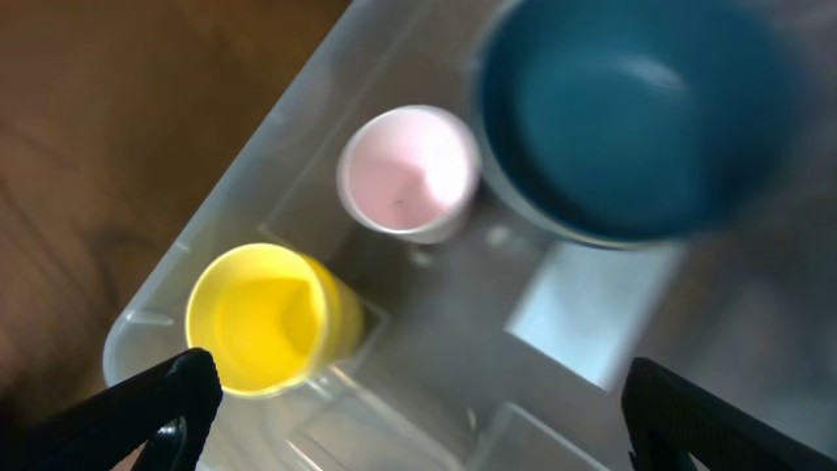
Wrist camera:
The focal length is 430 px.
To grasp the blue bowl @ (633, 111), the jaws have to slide right.
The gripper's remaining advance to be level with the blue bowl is 23 cm.
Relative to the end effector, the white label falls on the right.
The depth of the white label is 30 cm.
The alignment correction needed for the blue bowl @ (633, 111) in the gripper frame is 15 cm right and 3 cm up.
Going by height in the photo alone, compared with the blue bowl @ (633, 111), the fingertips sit lower.
